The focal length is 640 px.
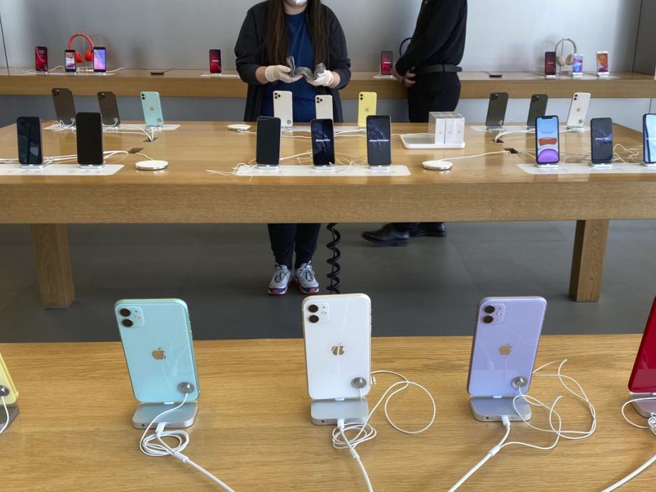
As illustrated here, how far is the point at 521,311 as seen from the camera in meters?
0.87

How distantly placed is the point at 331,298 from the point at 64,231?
204cm

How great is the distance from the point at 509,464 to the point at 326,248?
2.55 meters

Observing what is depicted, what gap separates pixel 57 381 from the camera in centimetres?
101

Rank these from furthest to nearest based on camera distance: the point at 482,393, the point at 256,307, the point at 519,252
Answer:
the point at 519,252 > the point at 256,307 > the point at 482,393

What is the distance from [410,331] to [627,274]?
123cm

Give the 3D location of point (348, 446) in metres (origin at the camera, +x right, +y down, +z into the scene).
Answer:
(0.03, 0.26, 0.83)

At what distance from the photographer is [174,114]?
394 centimetres

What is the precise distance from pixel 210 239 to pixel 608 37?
297cm

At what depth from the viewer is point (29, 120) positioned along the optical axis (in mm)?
1849

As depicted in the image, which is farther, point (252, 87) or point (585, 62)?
point (585, 62)

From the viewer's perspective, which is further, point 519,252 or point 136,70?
point 136,70

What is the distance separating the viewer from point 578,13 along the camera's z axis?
418cm

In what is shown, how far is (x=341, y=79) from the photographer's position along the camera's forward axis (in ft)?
8.35

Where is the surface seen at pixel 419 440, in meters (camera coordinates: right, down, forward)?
(0.12, 0.26, 0.85)

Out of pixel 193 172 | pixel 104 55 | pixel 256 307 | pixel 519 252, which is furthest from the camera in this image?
pixel 104 55

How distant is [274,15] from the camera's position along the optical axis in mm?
2450

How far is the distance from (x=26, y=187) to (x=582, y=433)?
4.85 feet

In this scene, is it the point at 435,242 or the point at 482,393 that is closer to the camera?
the point at 482,393

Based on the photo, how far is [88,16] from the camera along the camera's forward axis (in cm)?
423

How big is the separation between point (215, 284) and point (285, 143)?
0.88m

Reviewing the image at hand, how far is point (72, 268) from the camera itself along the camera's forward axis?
3.06 metres

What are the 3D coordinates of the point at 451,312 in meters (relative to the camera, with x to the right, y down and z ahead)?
(0.50, 0.27, 2.56)
